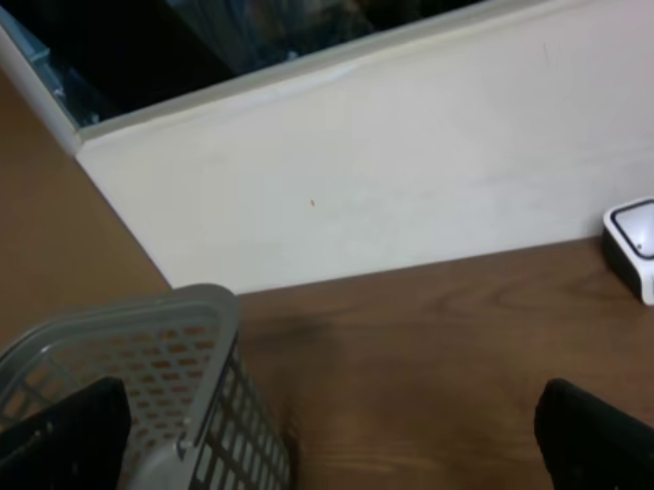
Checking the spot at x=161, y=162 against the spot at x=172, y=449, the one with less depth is the spot at x=172, y=449.
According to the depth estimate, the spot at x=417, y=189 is 68 cm from the camera.
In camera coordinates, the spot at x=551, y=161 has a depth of 62 cm.
